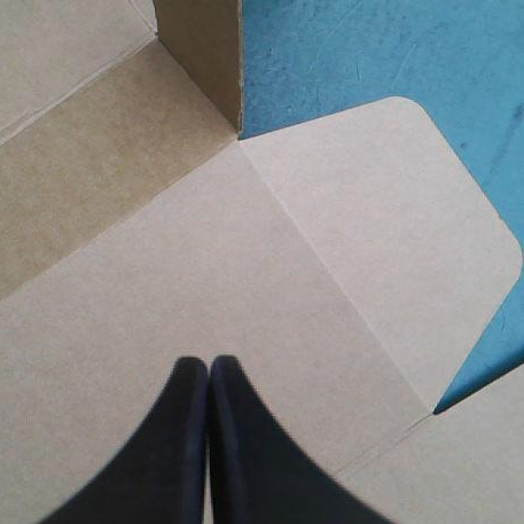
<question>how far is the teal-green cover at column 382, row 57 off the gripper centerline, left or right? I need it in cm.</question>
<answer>Right 10.9 cm</answer>
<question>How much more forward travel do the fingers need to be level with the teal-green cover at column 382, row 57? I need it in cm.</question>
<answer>25.8 cm</answer>
